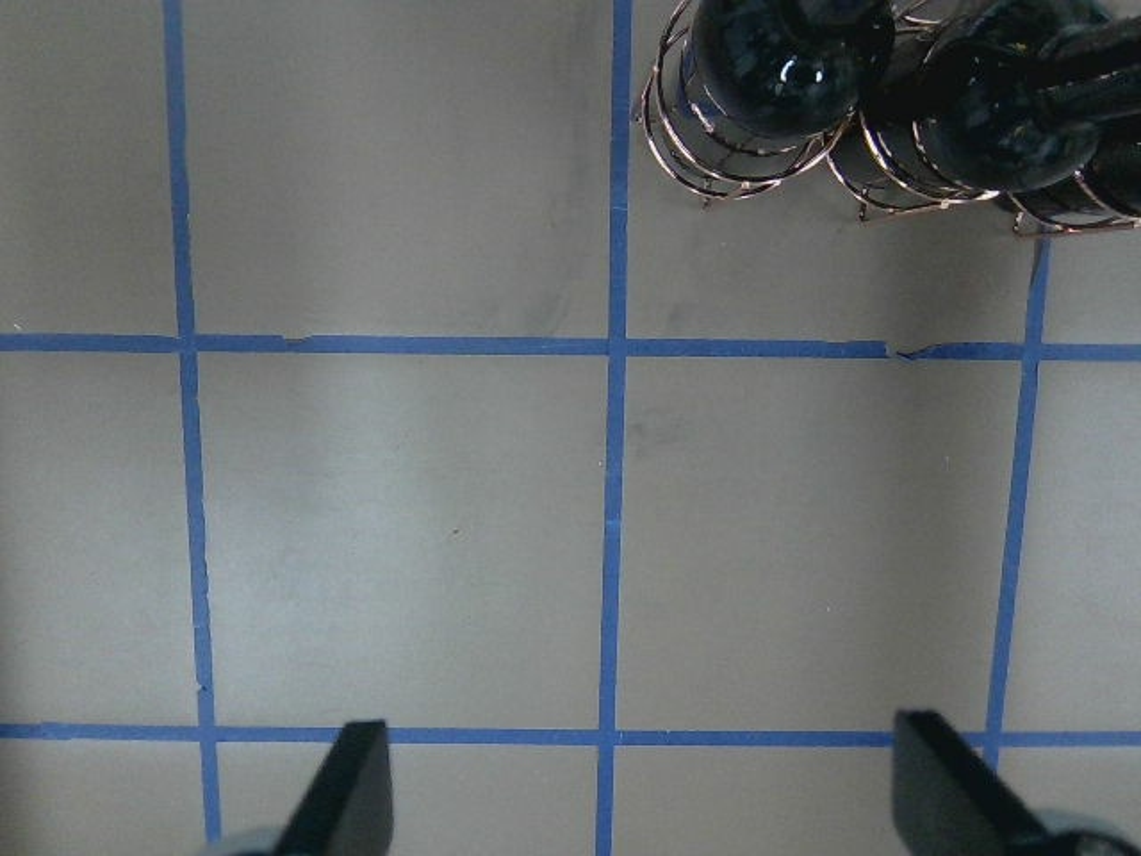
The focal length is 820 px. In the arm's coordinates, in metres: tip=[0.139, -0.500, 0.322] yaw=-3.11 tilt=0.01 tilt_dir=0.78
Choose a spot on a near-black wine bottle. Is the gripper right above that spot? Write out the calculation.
Near-black wine bottle: at (774, 70)
Spot straight below the gripper: (599, 474)
Offset right in the image ≈ 0.058 m
Offset up in the image ≈ 0.167 m
Image right, in the arm's axes = (cos(yaw), sin(yaw)) = (cos(-3.11), sin(-3.11)) = (-1.000, -0.032)
Image up, in the arm's axes = (-sin(yaw), cos(yaw)) = (0.032, -1.000)
Move = offset right × image right + offset up × image up = 0.058 × (-1.000, -0.032) + 0.167 × (0.032, -1.000) = (-0.053, -0.169) m
Goal = tip + move = (0.139, -0.500) + (-0.053, -0.169) = (0.086, -0.669) m
Distance to move = √((-0.053)² + (-0.169)²) = 0.177 m
Lined up (within 0.02 m)? 0.177 ≥ 0.02, so no
